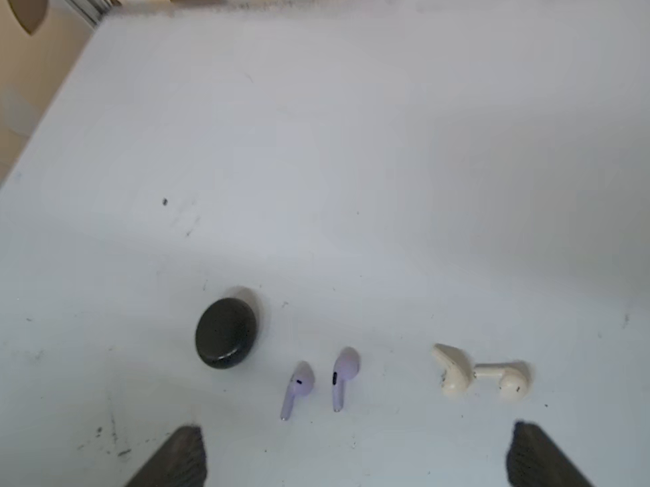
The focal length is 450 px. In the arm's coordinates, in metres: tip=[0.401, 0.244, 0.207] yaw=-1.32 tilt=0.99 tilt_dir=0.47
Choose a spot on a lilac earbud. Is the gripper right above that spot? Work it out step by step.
Lilac earbud: at (347, 363)
Going straight down, the gripper lands at: (463, 450)
Offset right in the image ~ -0.071 m
Offset up in the image ~ 0.049 m
Image right, in the arm's axes = (cos(yaw), sin(yaw)) = (cos(-1.32), sin(-1.32)) = (0.248, -0.969)
Image up, in the arm's axes = (-sin(yaw), cos(yaw)) = (0.969, 0.248)
Move = offset right * image right + offset up * image up = -0.071 * (0.248, -0.969) + 0.049 * (0.969, 0.248) = (0.030, 0.081) m
Goal = tip + move = (0.401, 0.244) + (0.030, 0.081) = (0.431, 0.325) m
Length of the move = sqrt(0.030**2 + 0.081**2) = 0.086 m
Lined up (within 0.02 m)? 0.086 >= 0.02, so no
